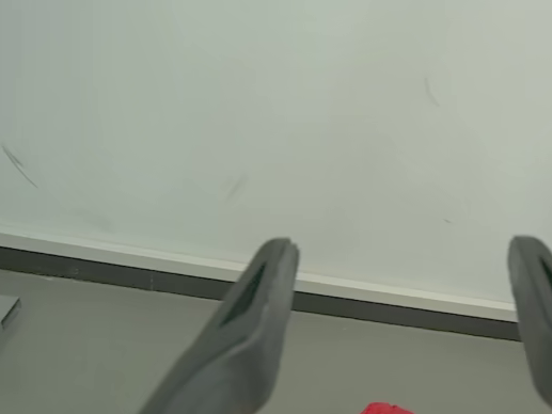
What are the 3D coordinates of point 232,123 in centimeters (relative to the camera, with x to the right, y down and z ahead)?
(-4.9, -10.0, 64.7)

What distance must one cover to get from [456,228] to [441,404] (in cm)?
23.9

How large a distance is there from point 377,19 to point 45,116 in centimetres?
40.8

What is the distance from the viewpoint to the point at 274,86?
61.2 cm

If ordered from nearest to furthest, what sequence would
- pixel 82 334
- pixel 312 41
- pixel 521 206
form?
pixel 312 41, pixel 521 206, pixel 82 334

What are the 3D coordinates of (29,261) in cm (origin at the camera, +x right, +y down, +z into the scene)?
(-33.4, 7.7, 80.1)

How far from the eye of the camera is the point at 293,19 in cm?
56.8

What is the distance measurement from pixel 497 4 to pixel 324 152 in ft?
0.857

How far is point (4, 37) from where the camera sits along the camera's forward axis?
634 millimetres

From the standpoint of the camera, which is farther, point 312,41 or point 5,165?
point 5,165

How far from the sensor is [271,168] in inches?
26.43

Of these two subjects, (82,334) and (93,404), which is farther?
(82,334)

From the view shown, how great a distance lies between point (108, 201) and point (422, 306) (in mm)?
455

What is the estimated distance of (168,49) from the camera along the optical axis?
610mm

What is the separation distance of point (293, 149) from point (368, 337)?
0.998 ft

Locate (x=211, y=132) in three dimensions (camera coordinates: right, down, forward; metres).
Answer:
(-0.073, -0.089, 0.658)

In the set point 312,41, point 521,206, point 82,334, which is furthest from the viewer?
point 82,334

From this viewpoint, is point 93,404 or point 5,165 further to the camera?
point 5,165

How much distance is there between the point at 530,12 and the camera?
1.692 ft

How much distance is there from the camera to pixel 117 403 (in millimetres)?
646

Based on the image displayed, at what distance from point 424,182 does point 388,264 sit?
14.1cm

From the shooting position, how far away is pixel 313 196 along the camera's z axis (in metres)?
0.685

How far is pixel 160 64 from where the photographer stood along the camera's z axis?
0.622 m
